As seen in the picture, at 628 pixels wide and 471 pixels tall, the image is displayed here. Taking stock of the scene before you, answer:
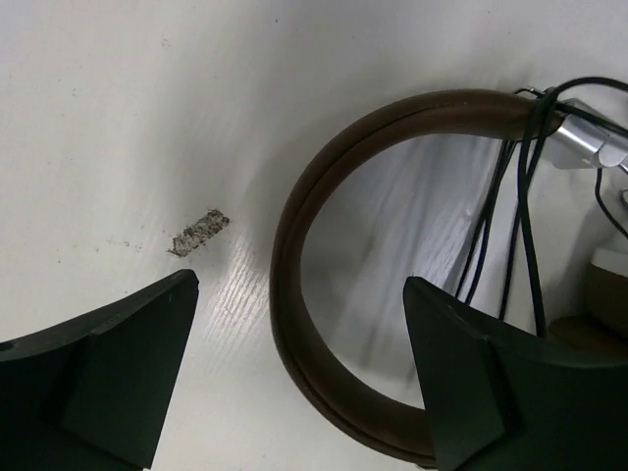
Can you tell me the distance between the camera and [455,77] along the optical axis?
0.16 meters

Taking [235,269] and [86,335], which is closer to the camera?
[86,335]

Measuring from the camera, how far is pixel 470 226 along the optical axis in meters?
0.17

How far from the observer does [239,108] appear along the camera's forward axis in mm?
157

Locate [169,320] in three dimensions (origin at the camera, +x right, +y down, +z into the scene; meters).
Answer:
(-0.047, 0.027, 0.125)

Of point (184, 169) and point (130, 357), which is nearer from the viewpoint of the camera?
point (130, 357)

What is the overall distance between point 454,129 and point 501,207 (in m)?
0.05

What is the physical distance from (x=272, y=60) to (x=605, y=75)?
0.14m

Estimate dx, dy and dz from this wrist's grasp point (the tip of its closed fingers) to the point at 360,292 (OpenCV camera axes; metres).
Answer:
(0.028, 0.009, 0.033)

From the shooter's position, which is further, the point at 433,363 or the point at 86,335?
the point at 433,363

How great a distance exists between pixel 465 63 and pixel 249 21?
8.8cm

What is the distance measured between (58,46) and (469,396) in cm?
18.5

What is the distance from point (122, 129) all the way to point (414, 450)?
179 mm

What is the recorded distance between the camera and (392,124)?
0.13m

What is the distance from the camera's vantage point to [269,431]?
20.3 centimetres

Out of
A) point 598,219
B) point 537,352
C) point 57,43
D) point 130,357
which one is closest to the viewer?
point 537,352

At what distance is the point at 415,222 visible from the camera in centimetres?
17.3

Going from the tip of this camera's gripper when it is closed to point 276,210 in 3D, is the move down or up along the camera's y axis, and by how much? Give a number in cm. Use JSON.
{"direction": "up", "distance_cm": 2.9}

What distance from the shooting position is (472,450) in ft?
0.28

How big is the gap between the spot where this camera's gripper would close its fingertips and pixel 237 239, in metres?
0.04

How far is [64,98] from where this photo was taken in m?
0.15

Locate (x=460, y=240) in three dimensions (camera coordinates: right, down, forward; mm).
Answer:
(67, 1, 176)

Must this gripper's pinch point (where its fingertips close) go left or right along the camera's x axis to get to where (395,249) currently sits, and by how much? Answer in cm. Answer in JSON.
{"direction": "right", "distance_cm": 4.4}

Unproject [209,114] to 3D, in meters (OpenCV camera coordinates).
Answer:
(-0.043, -0.051, 0.158)

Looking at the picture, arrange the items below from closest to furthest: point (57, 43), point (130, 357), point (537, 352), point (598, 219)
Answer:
point (537, 352) → point (130, 357) → point (57, 43) → point (598, 219)

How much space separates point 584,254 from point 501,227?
0.04 metres

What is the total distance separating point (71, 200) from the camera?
166mm
